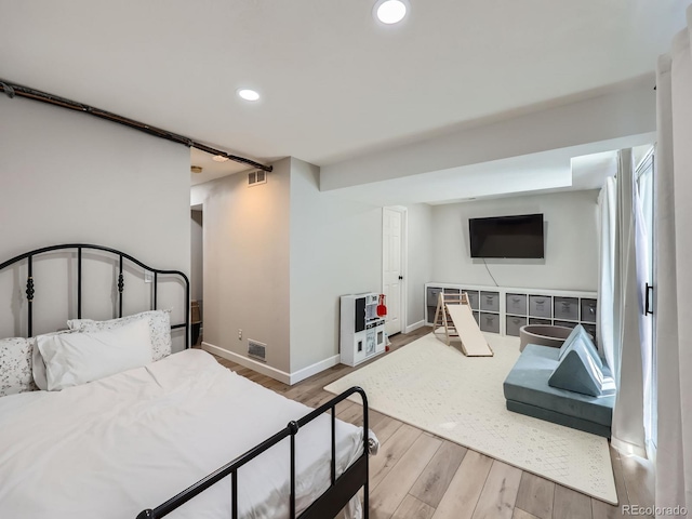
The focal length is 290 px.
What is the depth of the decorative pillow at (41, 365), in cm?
170.9
